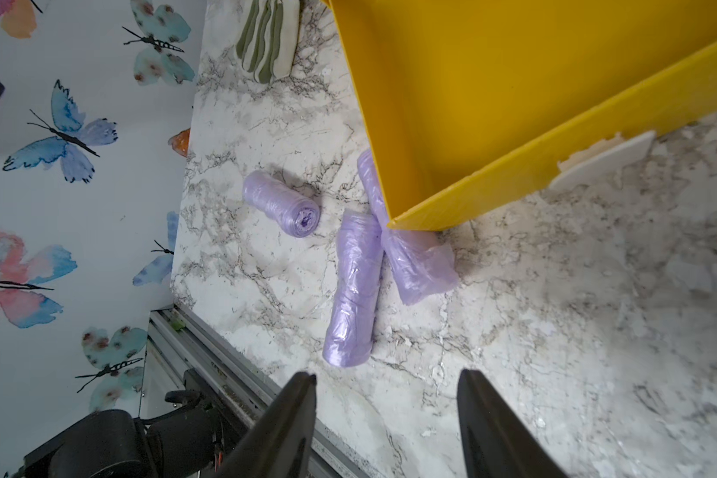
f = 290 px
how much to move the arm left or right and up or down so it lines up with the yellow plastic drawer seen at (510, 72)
Right 79 mm / up 86 mm.
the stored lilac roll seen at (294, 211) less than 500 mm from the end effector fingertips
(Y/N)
Y.
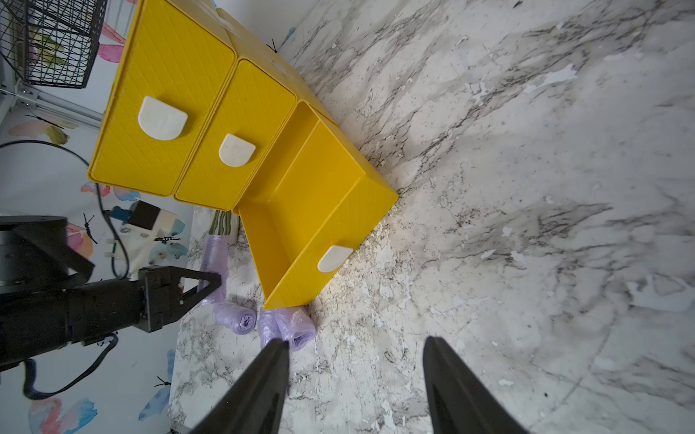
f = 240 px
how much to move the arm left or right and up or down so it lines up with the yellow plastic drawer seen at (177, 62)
Left 157 mm / up 105 mm.
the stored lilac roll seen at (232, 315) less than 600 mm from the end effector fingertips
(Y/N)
Y.
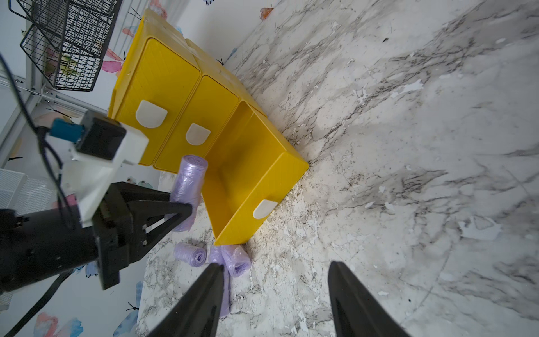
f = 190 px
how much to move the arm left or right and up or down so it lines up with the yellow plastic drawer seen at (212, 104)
Left 100 mm / up 34 mm.
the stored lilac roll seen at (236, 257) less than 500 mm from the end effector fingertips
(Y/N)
Y.
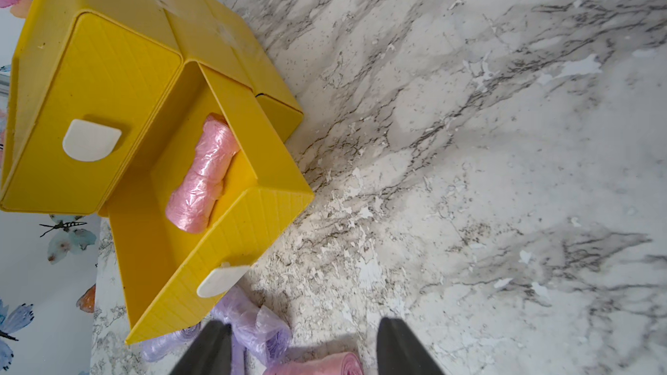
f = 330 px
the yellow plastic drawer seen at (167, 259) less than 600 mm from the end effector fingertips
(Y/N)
Y.
